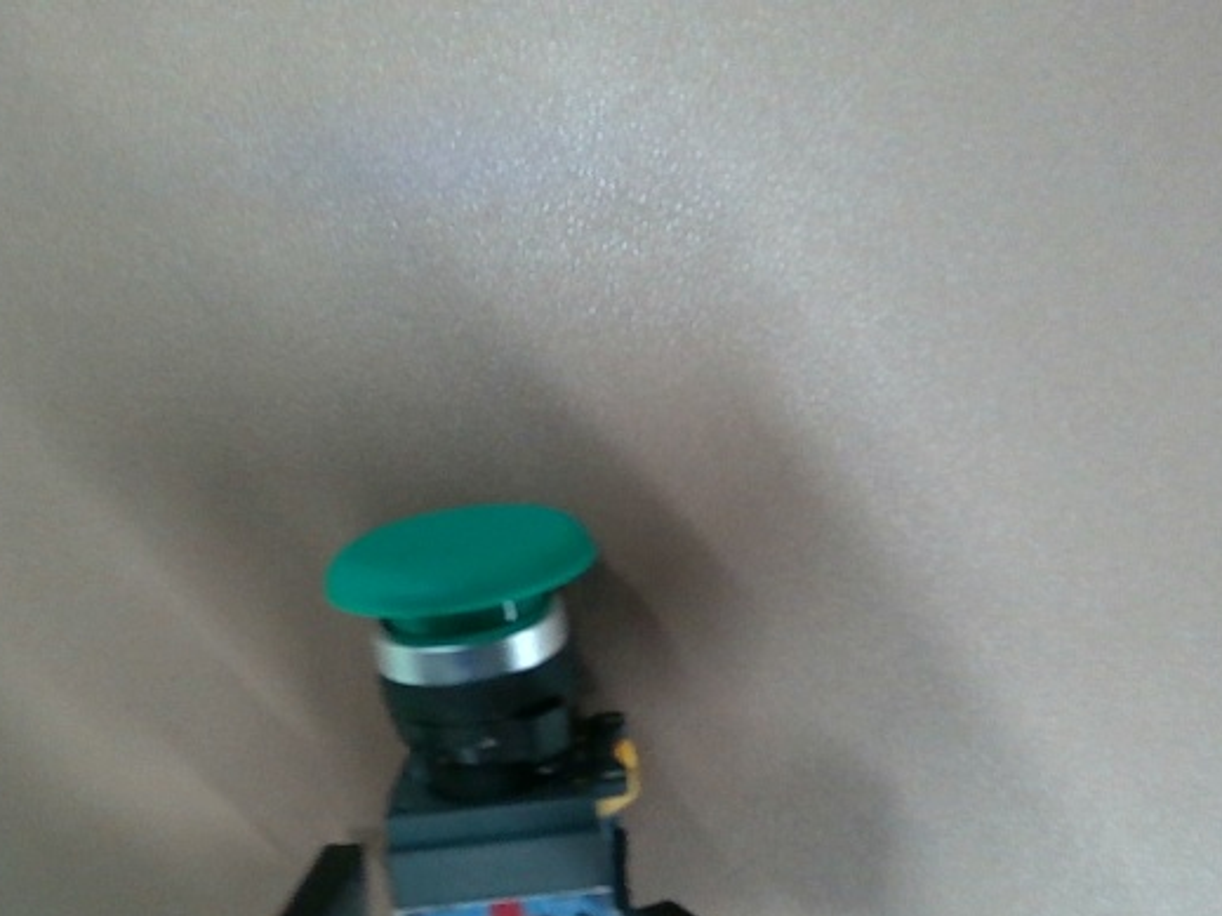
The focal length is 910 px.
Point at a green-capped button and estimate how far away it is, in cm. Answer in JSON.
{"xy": [469, 571], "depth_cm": 13.0}
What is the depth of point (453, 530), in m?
0.141
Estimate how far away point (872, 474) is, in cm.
14.8
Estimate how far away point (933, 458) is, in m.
0.147
